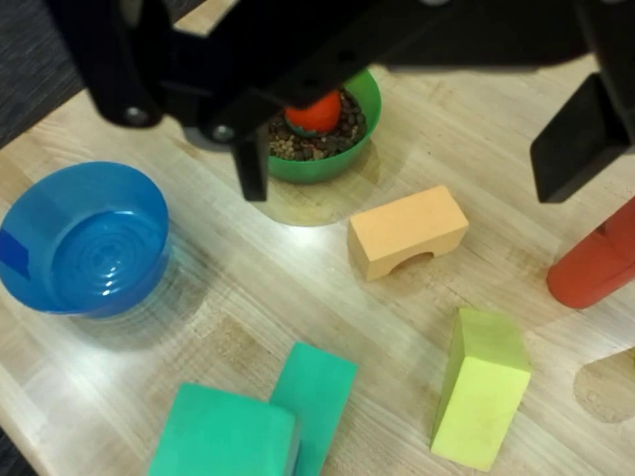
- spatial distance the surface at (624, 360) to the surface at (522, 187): 160 millimeters
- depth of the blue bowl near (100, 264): 401 millimeters
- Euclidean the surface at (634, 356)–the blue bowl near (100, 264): 424 millimeters
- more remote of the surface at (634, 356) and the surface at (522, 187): the surface at (522, 187)
